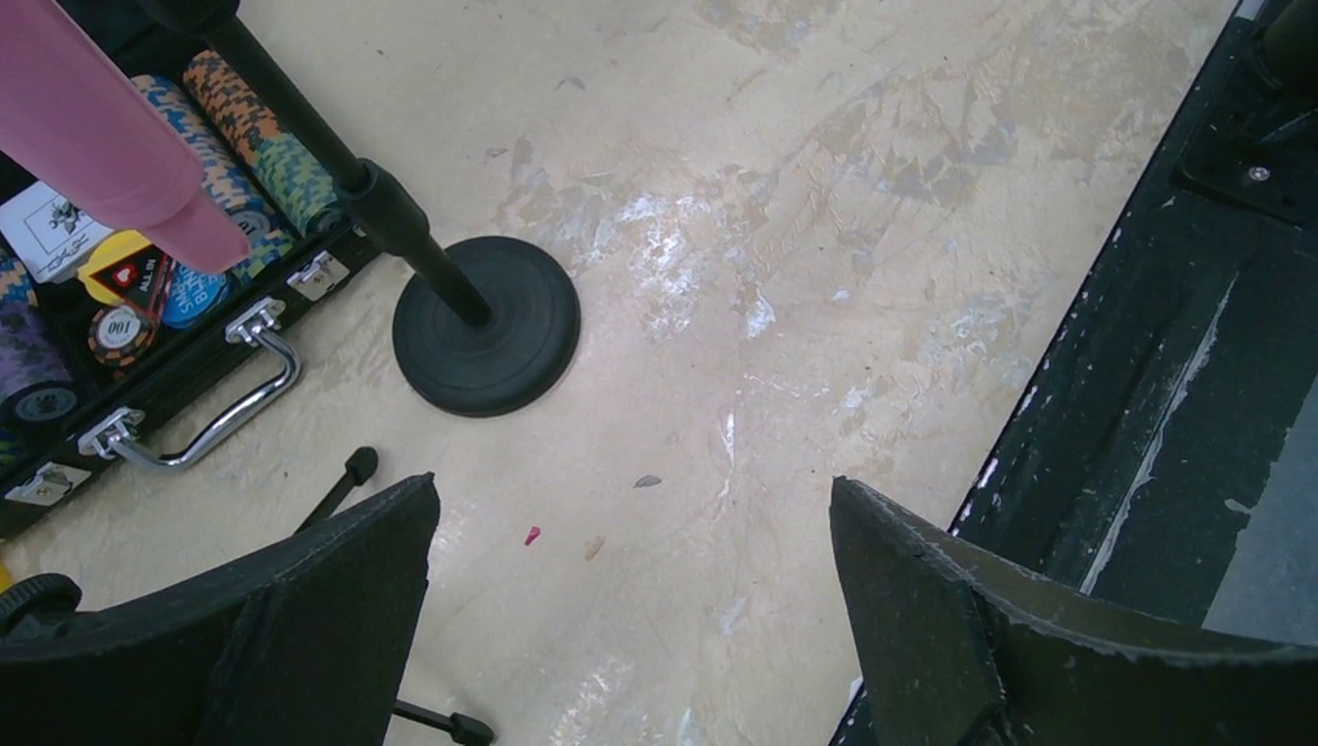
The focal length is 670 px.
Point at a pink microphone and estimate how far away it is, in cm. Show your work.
Location: (89, 139)
Edge pixels: (57, 190), (148, 104)
Size in the image = sqrt((148 - 57)^2 + (190 - 104)^2) = 125 px
True size: about 3.1 cm
Depth = focal length * true size / size in the image = 670 * 3.1 / 125 = 16.6 cm
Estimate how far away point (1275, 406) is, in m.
0.33
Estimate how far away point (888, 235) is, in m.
0.39
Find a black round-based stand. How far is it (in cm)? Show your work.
Location: (482, 369)
Edge pixels: (416, 389), (559, 266)
Size in the image = sqrt((559 - 416)^2 + (389 - 266)^2) = 189 px
True size: about 10.6 cm
Depth = focal length * true size / size in the image = 670 * 10.6 / 189 = 37.6 cm
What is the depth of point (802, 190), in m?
0.40
